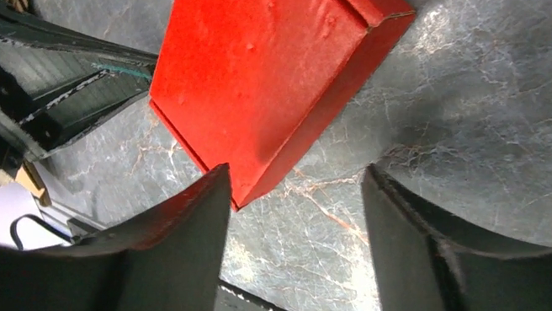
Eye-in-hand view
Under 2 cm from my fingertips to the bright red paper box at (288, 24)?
Nope
